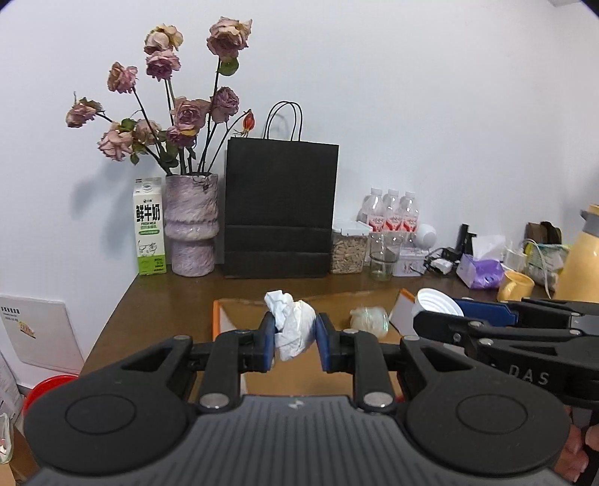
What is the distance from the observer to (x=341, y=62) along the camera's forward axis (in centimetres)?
64.8

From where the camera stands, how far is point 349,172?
758 millimetres

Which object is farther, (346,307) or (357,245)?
(357,245)

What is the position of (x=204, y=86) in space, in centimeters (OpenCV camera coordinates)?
(-23.9, -42.3, 60.2)

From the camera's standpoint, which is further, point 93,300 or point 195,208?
point 93,300

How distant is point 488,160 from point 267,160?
84.1cm

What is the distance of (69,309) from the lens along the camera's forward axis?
69.4 centimetres

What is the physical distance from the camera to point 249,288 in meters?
0.62

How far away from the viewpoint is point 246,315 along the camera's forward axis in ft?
1.41

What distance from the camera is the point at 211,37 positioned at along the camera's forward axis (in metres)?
0.33

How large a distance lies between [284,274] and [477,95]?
36.99 inches

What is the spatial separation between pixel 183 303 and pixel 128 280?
32.8 cm

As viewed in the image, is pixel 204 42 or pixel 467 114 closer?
pixel 204 42

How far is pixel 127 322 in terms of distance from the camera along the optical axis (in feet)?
1.39

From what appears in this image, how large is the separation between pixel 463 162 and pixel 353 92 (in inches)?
18.36

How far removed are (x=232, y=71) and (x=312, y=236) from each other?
41.4cm

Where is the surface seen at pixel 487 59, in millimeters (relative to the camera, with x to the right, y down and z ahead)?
(744, -751, 706)

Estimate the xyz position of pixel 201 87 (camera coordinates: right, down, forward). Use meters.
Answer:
(-0.246, -0.420, 0.602)

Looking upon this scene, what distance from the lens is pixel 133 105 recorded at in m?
0.57

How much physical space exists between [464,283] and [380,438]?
0.82 meters

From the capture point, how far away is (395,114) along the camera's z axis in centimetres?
72.7

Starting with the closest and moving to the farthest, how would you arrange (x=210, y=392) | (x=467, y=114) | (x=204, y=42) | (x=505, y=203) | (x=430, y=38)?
(x=210, y=392) → (x=204, y=42) → (x=430, y=38) → (x=467, y=114) → (x=505, y=203)

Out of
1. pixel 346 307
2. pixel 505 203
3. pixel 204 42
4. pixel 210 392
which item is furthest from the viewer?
pixel 505 203
